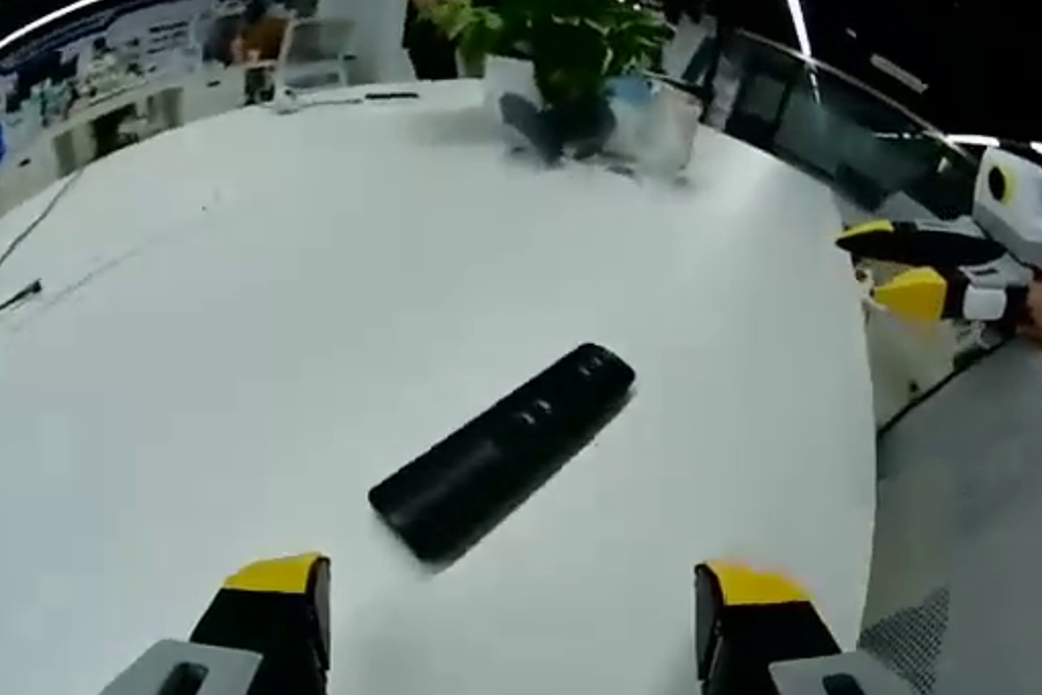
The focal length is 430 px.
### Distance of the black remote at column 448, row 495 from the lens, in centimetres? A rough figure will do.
16 cm

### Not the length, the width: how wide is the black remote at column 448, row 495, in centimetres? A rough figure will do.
4 cm

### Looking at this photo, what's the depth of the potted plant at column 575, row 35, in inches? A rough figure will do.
19 in

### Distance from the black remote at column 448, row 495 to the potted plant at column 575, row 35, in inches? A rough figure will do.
24 in

